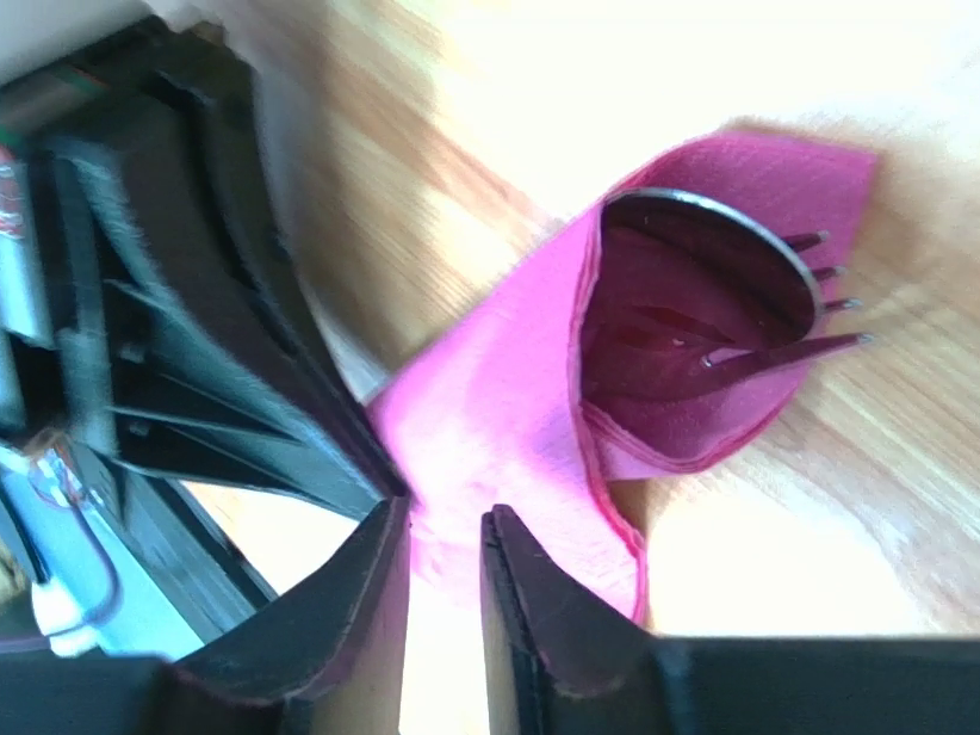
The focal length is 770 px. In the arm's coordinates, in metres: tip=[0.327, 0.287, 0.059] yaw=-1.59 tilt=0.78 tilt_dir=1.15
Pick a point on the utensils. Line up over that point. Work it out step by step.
Utensils: pixel (765, 341)
Going straight down, the gripper lands at: (531, 449)
Gap right in the image: about 0.038 m
Gap up in the image: about 0.035 m
Image right, in the arm's axes = (cos(yaw), sin(yaw)) = (cos(-1.59), sin(-1.59)) = (-0.019, -1.000)
Image up, in the arm's axes = (-sin(yaw), cos(yaw)) = (1.000, -0.019)
Move = gap right * image right + gap up * image up = 0.038 * (-0.019, -1.000) + 0.035 * (1.000, -0.019) = (0.034, -0.039) m
New position = tip + move = (0.327, 0.287) + (0.034, -0.039) = (0.361, 0.248) m
Length of the move = sqrt(0.034^2 + (-0.039)^2) = 0.052 m
Lined up already (within 0.02 m)? 0.052 >= 0.02, so no
